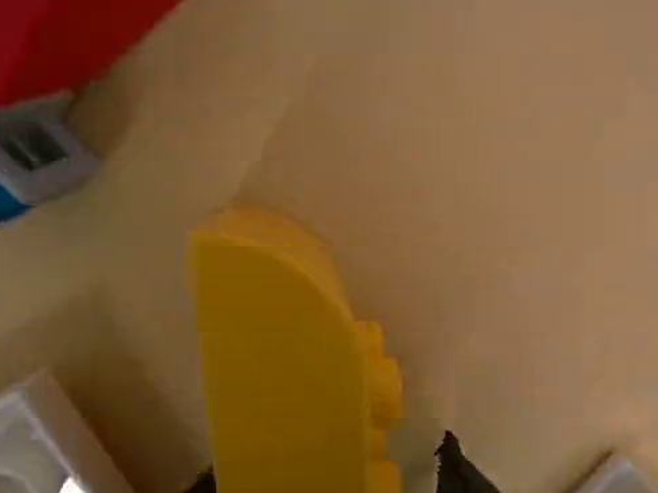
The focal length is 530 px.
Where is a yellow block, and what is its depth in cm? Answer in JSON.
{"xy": [278, 409], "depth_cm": 6.7}
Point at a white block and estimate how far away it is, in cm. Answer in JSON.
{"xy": [93, 452], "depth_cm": 9.2}
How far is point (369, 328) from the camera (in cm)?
7.6
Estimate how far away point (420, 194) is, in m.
0.088
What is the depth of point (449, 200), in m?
0.088
